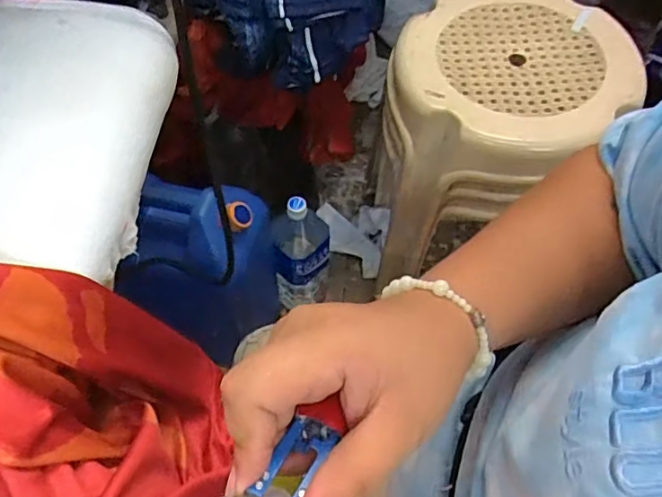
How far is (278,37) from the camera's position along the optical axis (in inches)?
28.87

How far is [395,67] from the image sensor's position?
0.74m

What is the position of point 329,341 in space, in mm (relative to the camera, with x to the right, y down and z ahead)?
(-1, 35, 211)

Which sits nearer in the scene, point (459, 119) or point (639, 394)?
point (639, 394)

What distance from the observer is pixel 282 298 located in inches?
43.32

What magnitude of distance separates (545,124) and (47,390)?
0.62m

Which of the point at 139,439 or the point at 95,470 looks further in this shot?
the point at 139,439

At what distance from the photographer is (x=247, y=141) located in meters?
1.12

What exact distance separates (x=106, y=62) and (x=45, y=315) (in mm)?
210

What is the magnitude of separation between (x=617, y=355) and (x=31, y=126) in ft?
1.24

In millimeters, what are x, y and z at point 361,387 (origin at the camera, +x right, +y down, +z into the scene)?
(11, 54, 215)

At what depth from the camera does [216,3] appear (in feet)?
2.34

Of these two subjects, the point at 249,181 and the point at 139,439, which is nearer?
the point at 139,439

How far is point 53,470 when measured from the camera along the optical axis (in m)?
0.28

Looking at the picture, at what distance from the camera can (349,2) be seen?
80.0 centimetres

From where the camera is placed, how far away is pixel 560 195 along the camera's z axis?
331mm

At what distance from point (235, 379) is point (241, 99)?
75.7 centimetres

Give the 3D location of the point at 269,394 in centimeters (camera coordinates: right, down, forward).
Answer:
(-2.3, 5.3, 19.9)

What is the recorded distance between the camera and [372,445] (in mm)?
210

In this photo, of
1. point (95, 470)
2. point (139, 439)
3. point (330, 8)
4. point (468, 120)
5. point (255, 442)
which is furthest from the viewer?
point (330, 8)

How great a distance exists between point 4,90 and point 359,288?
0.88 metres

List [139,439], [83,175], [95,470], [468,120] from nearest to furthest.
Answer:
1. [95,470]
2. [139,439]
3. [83,175]
4. [468,120]

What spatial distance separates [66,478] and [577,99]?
2.260ft
